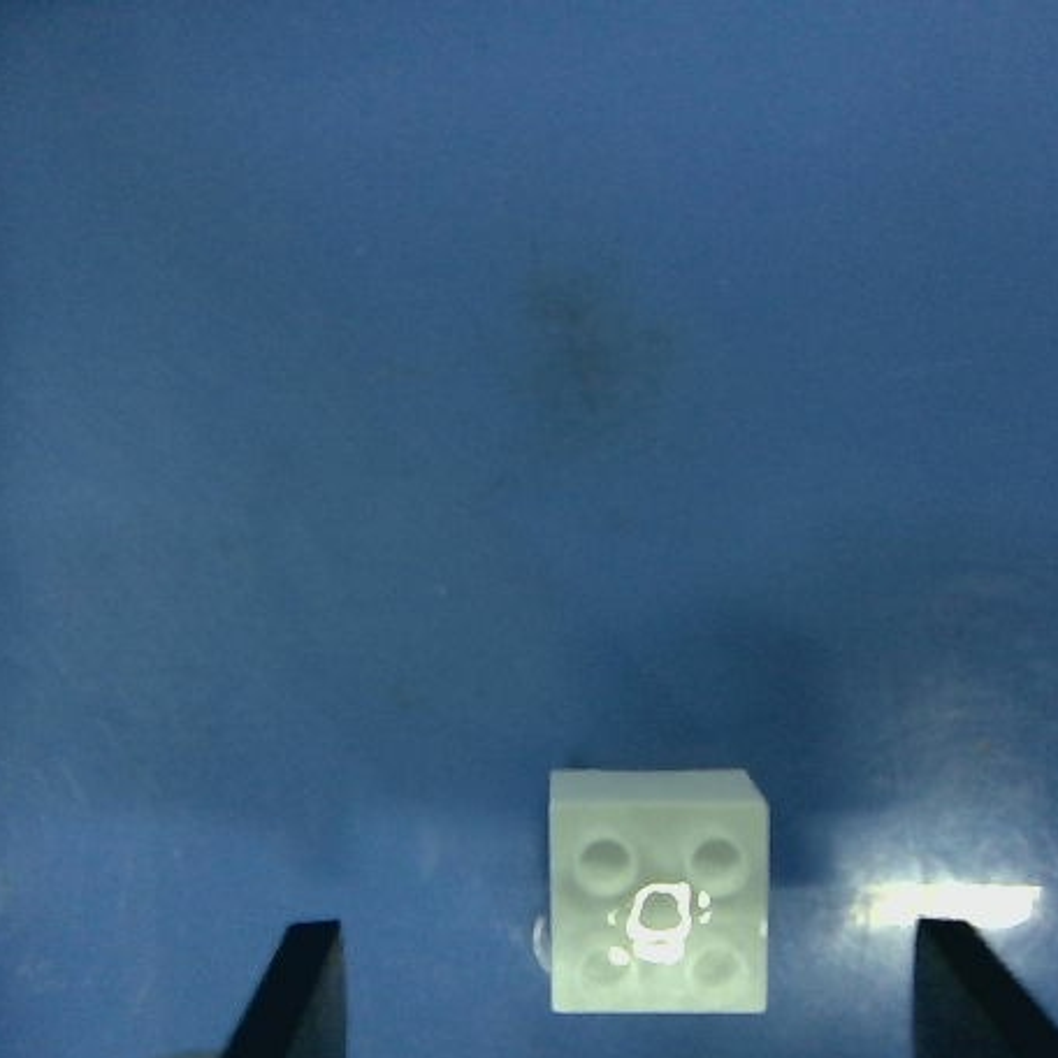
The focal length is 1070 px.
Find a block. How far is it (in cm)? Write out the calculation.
Position in the image: (655, 848)
Edge pixels: (658, 771), (658, 1010)
Size in pixels = 1010 − 771 = 239 px
Actual size ≈ 3.7 cm
Distance from the camera = focal length × actual size ÷ size in pixels = 1070 × 3.7 ÷ 239 = 16.6 cm
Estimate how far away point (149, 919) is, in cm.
18.8
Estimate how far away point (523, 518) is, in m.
0.182
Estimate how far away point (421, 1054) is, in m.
0.190
